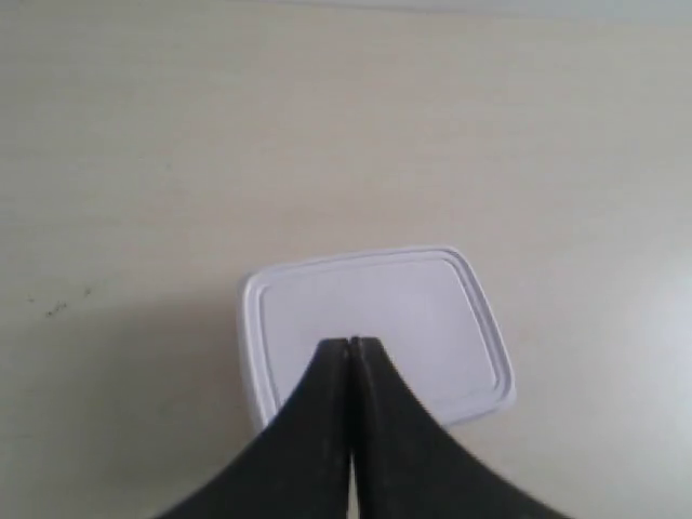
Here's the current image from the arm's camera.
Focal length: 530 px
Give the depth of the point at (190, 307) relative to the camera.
0.417 metres
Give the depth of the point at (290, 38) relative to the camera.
0.605 metres
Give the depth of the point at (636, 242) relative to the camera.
0.572 metres
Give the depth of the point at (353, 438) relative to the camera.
0.100 metres
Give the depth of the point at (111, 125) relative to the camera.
0.486 metres
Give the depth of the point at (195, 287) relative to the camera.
0.427 metres
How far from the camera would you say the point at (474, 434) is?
0.420 metres
